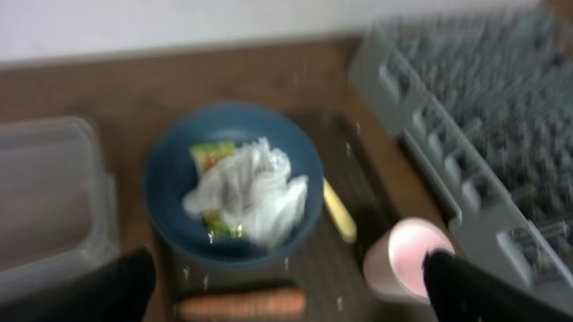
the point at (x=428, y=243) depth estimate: 11.9 inches
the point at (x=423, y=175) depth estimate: 17.8 inches
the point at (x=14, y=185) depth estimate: 12.3 inches
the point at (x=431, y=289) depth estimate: 3.6 inches
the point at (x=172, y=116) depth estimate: 16.0 inches
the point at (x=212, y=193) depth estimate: 13.0 inches
